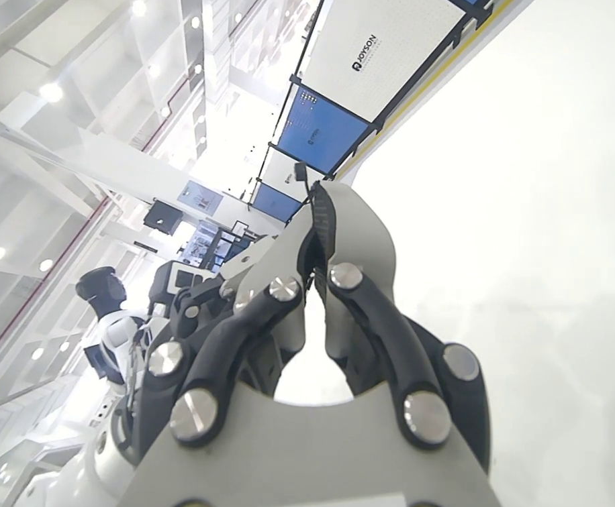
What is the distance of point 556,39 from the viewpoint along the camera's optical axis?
233 millimetres

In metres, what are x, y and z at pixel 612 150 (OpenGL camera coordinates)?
(0.183, 0.062, -0.164)

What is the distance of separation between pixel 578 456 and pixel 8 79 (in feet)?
21.30

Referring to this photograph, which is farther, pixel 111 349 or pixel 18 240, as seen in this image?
pixel 18 240

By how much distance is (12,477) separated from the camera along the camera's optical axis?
6.36 m

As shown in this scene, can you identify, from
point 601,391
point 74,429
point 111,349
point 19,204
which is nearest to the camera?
point 601,391

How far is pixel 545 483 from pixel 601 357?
0.06 m

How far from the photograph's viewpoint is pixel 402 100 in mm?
2721

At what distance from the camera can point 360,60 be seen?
245.9 cm

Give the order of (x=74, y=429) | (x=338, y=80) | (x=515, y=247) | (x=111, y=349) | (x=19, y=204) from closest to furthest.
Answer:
(x=515, y=247), (x=111, y=349), (x=338, y=80), (x=19, y=204), (x=74, y=429)

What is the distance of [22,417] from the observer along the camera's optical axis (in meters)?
7.01

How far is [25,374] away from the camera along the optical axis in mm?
7092

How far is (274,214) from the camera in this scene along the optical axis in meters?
5.74

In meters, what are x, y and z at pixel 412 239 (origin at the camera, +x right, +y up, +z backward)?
(0.123, 0.019, -0.341)

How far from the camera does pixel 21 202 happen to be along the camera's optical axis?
562.6 cm

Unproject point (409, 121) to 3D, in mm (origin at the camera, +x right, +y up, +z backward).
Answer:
(187, 238, -502)

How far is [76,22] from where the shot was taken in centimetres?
435.9

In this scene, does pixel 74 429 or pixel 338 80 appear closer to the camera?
pixel 338 80

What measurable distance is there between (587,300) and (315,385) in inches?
13.64

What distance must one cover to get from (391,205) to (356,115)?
306.0 cm

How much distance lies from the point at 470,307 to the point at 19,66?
647.7 centimetres

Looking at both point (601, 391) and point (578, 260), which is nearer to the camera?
point (601, 391)

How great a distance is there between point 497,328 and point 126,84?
7.49 meters
